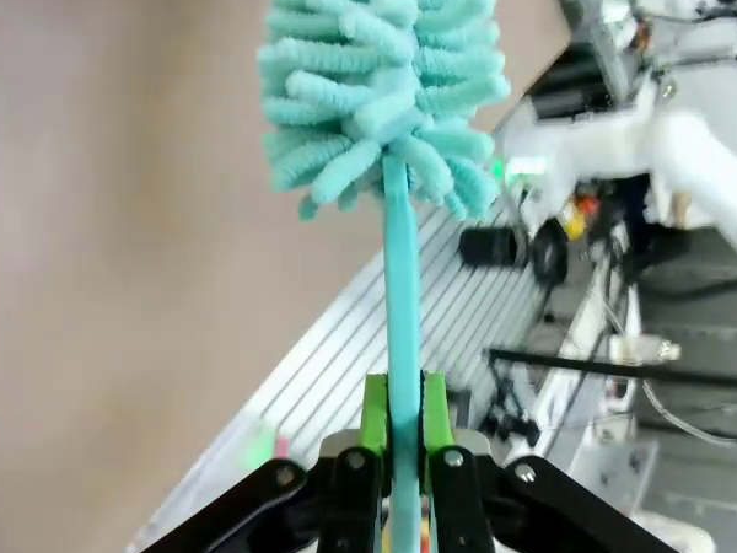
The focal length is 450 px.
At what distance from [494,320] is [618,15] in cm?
142.9

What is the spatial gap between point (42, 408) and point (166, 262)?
0.145 meters

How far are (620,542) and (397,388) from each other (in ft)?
0.240

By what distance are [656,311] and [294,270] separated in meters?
3.257

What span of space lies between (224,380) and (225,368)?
0.034 ft

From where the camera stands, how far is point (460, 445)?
116 millimetres

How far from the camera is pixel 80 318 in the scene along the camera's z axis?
0.872 feet

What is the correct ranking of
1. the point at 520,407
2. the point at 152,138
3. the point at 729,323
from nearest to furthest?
the point at 152,138, the point at 520,407, the point at 729,323

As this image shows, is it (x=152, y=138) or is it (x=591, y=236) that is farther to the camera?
(x=591, y=236)

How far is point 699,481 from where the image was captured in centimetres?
171.7

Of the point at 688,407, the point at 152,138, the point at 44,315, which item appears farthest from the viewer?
the point at 688,407

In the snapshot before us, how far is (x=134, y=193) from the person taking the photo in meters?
0.288

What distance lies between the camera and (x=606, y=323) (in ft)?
3.287

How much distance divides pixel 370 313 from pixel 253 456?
0.256 meters

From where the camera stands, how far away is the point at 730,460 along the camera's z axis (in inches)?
65.74

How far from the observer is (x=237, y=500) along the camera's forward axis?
88 mm

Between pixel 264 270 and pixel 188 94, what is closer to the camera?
pixel 188 94

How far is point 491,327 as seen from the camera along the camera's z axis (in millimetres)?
846

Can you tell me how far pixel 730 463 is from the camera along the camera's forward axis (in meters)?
1.657

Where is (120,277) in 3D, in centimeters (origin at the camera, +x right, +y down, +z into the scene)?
(-17.7, 0.0, 28.5)

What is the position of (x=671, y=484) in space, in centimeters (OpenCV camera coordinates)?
(162.3, 112.3, 181.8)

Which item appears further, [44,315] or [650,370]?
[650,370]

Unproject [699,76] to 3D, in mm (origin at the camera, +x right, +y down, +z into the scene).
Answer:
(2113, -1287, 2084)
